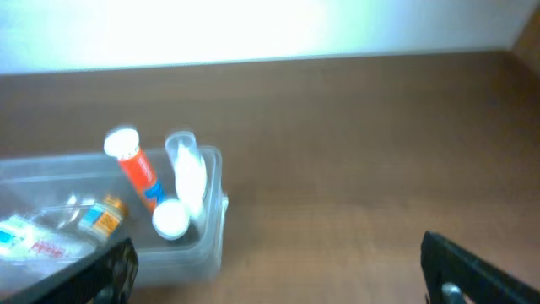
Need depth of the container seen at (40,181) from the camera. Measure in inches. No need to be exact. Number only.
14
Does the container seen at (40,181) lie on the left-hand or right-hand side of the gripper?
left
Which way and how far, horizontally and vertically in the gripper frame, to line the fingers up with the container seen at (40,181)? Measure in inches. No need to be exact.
left by 12 and down by 4
